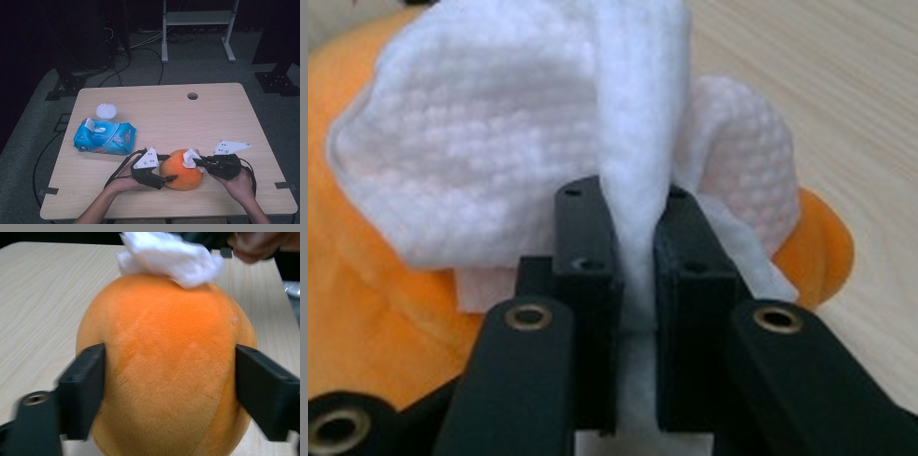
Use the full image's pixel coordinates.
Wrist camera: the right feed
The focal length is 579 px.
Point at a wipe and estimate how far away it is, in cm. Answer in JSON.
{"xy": [518, 130], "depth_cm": 9.9}
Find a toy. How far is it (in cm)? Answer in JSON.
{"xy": [332, 290], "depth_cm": 10.3}
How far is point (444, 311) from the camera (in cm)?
9.9
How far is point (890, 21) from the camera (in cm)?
28.1
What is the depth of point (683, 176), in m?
0.106
